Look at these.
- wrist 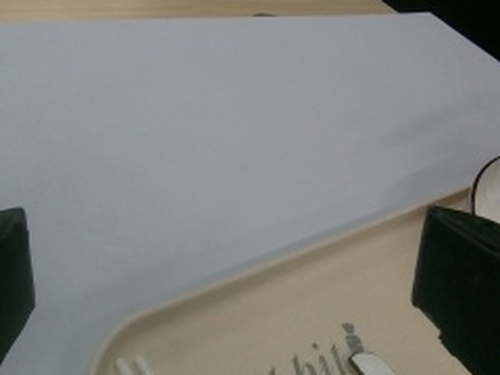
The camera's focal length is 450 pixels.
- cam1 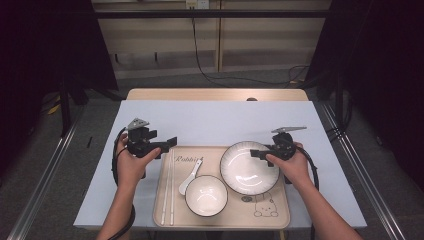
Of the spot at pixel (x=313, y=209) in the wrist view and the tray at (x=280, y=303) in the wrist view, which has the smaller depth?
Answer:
The tray at (x=280, y=303) in the wrist view
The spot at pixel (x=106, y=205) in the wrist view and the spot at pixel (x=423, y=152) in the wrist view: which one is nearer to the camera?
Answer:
The spot at pixel (x=106, y=205) in the wrist view
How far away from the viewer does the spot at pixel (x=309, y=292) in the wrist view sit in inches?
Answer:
Around 9.0 in
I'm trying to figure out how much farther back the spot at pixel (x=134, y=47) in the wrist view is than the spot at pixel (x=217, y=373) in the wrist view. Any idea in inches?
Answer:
Around 5.7 in
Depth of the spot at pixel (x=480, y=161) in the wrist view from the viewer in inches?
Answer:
Around 15.5 in
